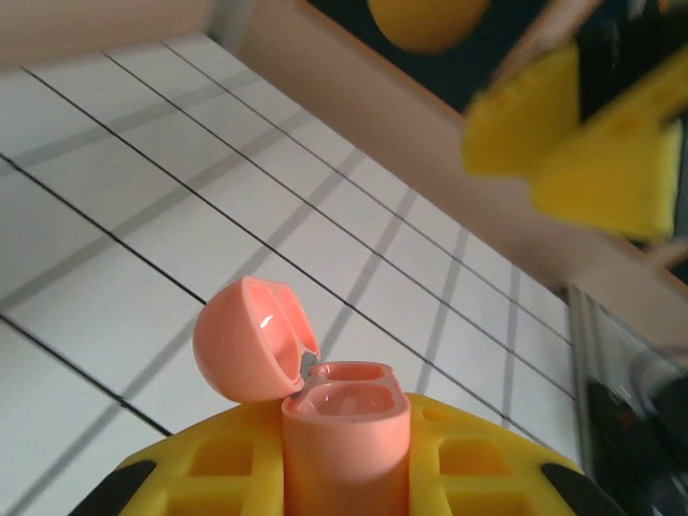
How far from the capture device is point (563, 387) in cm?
52.3

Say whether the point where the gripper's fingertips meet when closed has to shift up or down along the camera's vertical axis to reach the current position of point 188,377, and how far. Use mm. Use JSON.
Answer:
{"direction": "down", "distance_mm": 51}

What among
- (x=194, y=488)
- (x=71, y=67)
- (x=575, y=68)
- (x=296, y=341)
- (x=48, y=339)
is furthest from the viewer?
(x=71, y=67)

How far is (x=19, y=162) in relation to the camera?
0.351 metres

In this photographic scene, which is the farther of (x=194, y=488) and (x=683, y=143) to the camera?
(x=683, y=143)

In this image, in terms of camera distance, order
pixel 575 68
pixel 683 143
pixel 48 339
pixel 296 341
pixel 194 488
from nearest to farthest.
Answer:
1. pixel 194 488
2. pixel 296 341
3. pixel 683 143
4. pixel 575 68
5. pixel 48 339

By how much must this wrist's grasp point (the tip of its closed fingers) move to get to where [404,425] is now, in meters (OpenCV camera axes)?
(0.009, -0.007, -0.024)

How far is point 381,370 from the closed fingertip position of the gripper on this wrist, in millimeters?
12

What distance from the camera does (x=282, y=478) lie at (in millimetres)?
67

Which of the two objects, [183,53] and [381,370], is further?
[183,53]

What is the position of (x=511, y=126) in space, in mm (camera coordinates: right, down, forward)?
(69, -55, 173)

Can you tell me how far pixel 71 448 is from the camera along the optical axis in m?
0.247

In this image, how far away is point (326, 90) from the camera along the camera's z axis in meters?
0.698

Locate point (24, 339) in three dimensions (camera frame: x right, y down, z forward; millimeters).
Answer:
(-205, 51, 271)

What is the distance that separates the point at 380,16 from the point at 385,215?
301 millimetres

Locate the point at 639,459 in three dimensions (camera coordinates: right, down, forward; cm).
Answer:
(31.0, 20.8, 43.9)

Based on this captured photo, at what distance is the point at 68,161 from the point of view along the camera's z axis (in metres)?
0.375

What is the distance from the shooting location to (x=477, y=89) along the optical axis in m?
0.622

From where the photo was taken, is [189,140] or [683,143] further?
[189,140]

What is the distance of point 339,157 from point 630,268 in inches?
19.56

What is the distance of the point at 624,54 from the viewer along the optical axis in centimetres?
16.9

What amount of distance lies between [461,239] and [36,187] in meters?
0.519

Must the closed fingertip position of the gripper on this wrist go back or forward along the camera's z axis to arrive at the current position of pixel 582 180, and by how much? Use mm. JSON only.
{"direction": "forward", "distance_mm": 31}

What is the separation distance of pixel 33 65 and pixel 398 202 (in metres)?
0.451

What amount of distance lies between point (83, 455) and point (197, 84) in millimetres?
463

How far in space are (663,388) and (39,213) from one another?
1.970ft

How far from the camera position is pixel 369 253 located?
19.77 inches
